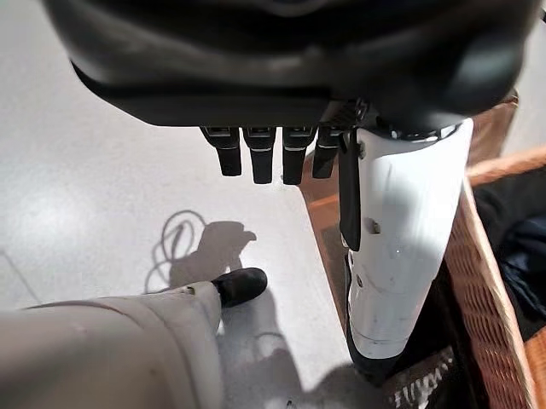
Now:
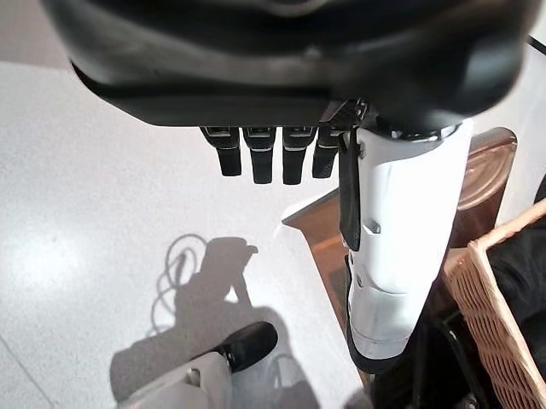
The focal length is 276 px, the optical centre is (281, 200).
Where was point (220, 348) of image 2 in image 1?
[214, 282]
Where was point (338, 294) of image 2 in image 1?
[329, 250]
